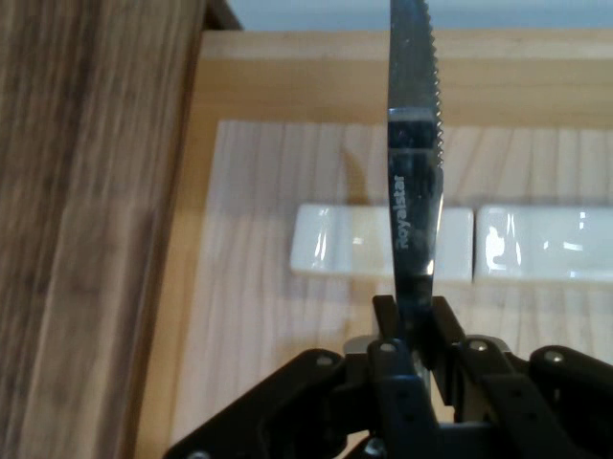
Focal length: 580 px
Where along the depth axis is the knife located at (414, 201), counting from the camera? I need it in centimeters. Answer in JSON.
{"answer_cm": 16.9}
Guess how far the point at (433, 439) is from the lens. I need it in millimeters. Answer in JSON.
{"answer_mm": 96}
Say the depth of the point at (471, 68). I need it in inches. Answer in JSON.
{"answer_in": 12.5}
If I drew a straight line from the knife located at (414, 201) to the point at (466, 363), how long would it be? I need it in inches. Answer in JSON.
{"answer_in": 2.2}
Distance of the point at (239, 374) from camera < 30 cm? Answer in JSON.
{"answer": false}
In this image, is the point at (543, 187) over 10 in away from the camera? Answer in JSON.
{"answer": true}
